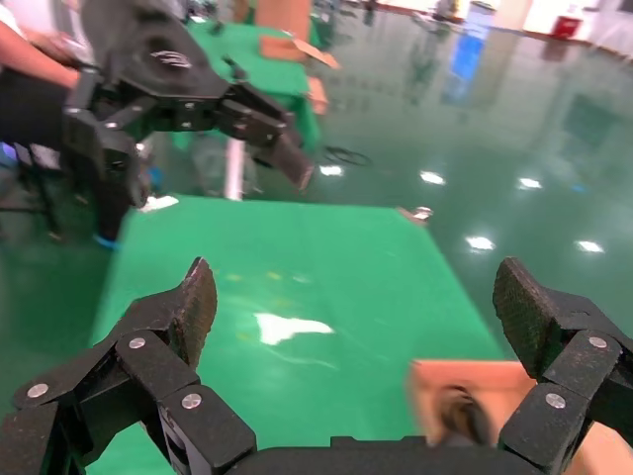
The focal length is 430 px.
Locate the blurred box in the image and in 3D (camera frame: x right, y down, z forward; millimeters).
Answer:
[505, 380], at (264, 199, 591)

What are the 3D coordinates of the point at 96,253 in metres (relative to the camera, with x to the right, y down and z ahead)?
(-0.906, 0.068, 1.787)

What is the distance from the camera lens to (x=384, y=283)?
2.490 ft

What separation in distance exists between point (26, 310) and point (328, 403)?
142.3 cm

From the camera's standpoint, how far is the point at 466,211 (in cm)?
253.4

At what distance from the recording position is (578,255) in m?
2.32

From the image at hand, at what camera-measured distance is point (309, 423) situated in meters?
0.52

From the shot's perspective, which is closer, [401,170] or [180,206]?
[180,206]

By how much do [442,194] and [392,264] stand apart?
6.515ft

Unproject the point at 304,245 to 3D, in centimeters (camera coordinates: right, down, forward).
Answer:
(-2.3, 1.6, 81.4)

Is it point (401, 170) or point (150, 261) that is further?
point (401, 170)

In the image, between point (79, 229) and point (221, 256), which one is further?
point (79, 229)

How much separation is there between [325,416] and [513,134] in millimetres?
3747

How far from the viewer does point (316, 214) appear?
0.91 meters

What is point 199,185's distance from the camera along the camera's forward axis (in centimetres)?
237.3

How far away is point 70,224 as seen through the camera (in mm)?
1910

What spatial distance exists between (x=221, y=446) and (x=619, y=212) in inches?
133.79

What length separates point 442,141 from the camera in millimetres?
3330
